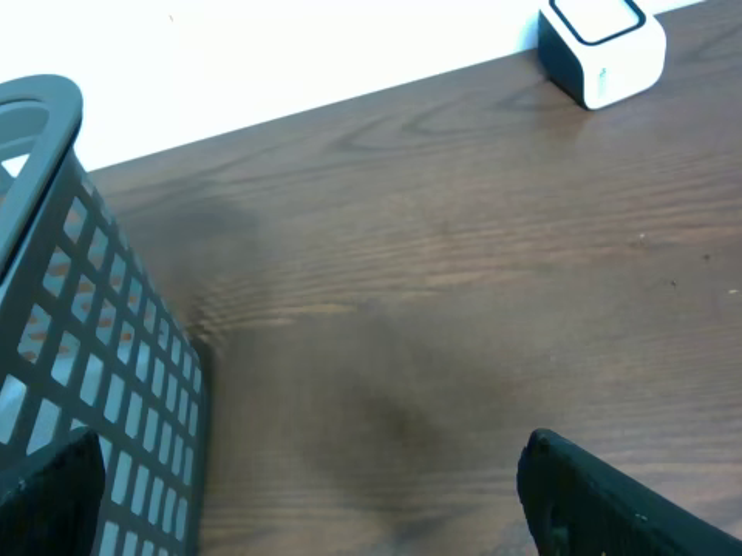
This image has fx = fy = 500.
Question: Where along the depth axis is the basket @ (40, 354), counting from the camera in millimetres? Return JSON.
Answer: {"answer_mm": 221}

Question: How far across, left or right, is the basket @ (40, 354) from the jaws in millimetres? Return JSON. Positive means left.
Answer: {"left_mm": 117}

